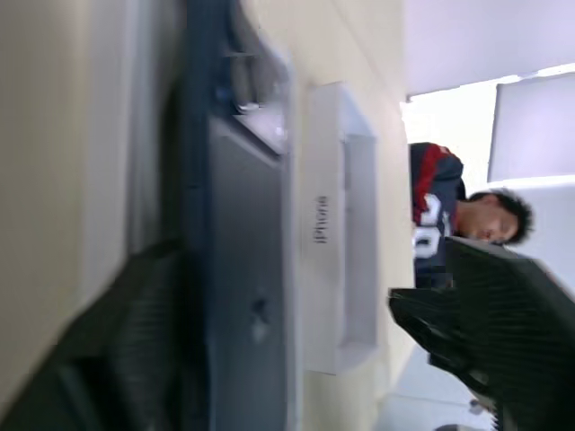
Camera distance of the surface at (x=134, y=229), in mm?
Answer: The camera sees the surface at (x=134, y=229) at a depth of 92 mm.
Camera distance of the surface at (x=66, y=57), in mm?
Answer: The camera sees the surface at (x=66, y=57) at a depth of 93 mm.
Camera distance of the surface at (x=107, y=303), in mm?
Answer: The camera sees the surface at (x=107, y=303) at a depth of 61 mm.
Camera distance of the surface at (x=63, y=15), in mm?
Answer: The camera sees the surface at (x=63, y=15) at a depth of 94 mm.
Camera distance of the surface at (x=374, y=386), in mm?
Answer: The camera sees the surface at (x=374, y=386) at a depth of 380 mm.
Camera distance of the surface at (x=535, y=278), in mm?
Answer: The camera sees the surface at (x=535, y=278) at a depth of 66 mm.
